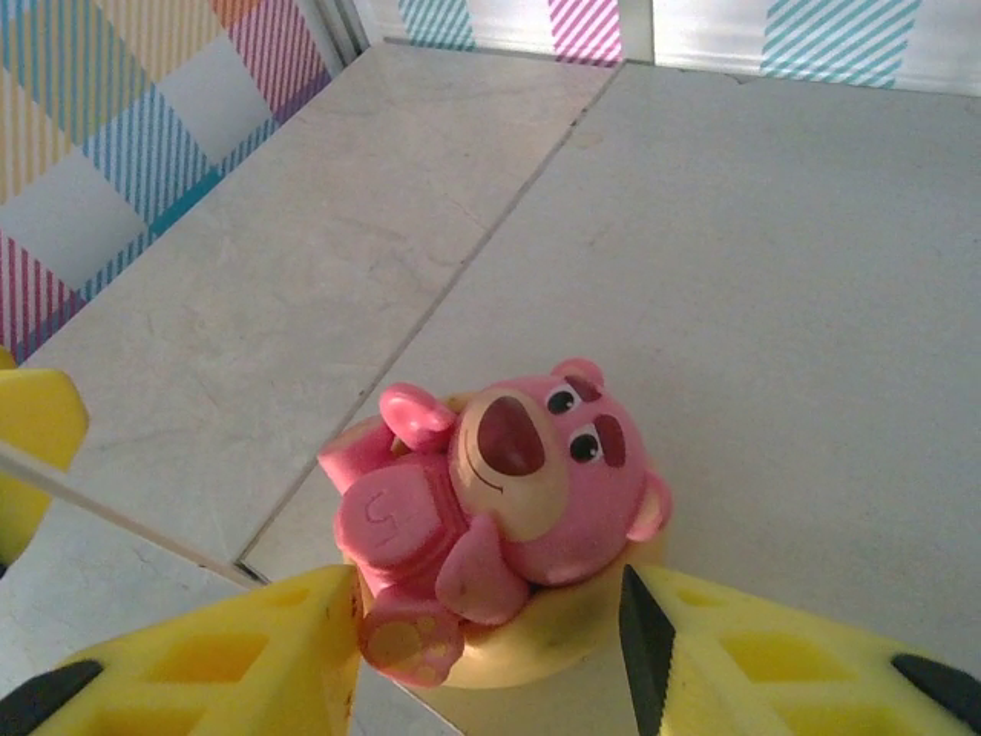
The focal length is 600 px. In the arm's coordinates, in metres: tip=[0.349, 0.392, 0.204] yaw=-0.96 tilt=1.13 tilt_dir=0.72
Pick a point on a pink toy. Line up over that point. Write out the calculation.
Pink toy: pixel (523, 491)
Spot straight below the gripper: (494, 599)
Error right in the picture ≈ 0.007 m
Error up in the picture ≈ 0.013 m
Picture right, in the arm's axes = (cos(yaw), sin(yaw)) = (cos(-0.96), sin(-0.96)) = (0.574, -0.819)
Picture up, in the arm's axes = (-sin(yaw), cos(yaw)) = (0.819, 0.574)
Move = error right * picture right + error up * picture up = 0.007 * (0.574, -0.819) + 0.013 * (0.819, 0.574) = (0.015, 0.002) m
New position = tip + move = (0.349, 0.392) + (0.015, 0.002) = (0.364, 0.394) m
Distance to move = sqrt(0.015^2 + 0.002^2) = 0.015 m
Already lined up (within 0.02 m)? 0.015 < 0.02, so yes
